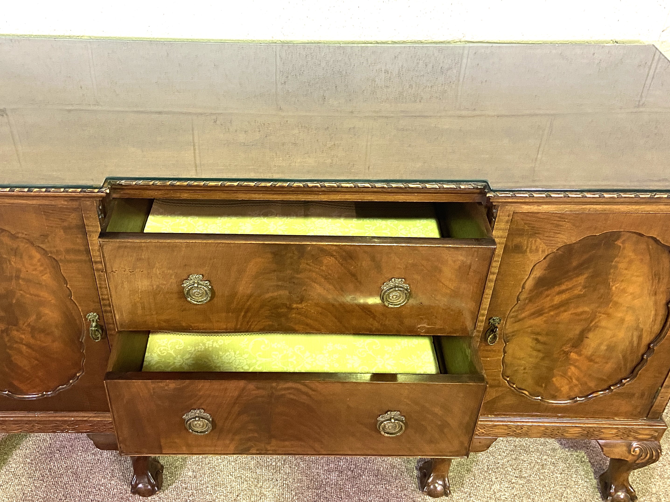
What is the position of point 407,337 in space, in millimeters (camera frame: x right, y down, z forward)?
(110, 134, 969)

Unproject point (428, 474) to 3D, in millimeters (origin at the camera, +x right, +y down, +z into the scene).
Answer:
(160, 385, 1078)

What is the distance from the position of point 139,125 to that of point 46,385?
43 centimetres

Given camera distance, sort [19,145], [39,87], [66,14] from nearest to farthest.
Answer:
[19,145], [39,87], [66,14]

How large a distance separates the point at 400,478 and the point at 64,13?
99 centimetres

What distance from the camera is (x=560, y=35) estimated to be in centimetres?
110

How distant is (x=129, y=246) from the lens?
2.33 ft

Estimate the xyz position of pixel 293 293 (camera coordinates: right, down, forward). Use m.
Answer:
(-0.05, 0.05, 0.78)

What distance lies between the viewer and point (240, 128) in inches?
31.0

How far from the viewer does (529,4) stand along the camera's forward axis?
107 cm

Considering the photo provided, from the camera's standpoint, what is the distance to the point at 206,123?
0.80 metres

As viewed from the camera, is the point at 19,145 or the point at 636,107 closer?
the point at 19,145

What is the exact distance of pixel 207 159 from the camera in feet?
2.38

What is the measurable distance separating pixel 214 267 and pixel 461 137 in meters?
0.35

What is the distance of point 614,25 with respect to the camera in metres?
1.10

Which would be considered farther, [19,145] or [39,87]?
[39,87]

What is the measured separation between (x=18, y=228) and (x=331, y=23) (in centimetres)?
62

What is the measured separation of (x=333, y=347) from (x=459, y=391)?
219 mm

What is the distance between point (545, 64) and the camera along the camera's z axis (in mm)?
1015

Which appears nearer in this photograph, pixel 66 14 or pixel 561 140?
pixel 561 140

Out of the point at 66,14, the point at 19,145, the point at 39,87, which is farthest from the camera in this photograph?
the point at 66,14

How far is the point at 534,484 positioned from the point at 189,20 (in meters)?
1.00

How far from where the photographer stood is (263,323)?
0.81 m
